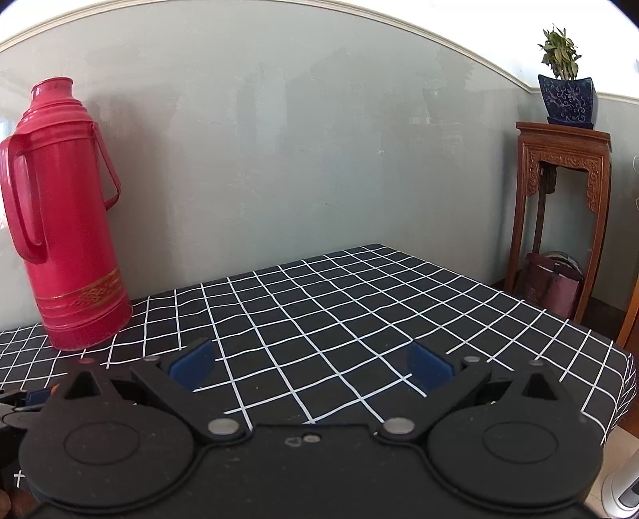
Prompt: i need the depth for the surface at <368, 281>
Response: 44.9 centimetres

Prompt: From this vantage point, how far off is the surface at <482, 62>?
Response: 65.2 centimetres

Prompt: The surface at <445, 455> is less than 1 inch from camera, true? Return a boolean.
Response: false

